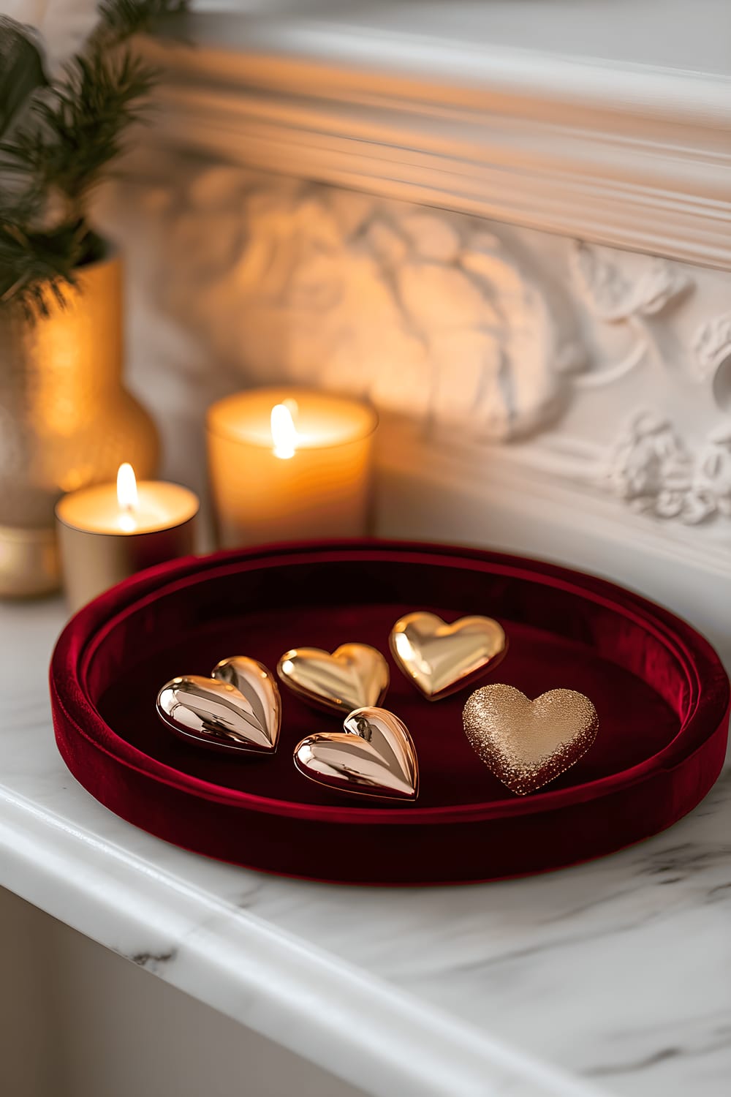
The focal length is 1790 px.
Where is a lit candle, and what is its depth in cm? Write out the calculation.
Position in the image: (289, 465)
Opposite edges: (212, 476), (369, 454)
Size in pixels = √((369 - 212)² + (476 - 454)²) = 159 px
Physical size ≈ 7.2 cm
Depth = focal length · physical size / size in pixels = 1790 · 7.2 / 159 = 81.1 cm
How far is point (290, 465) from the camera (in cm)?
78.9
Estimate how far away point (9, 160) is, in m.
0.748
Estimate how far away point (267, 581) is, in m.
0.774
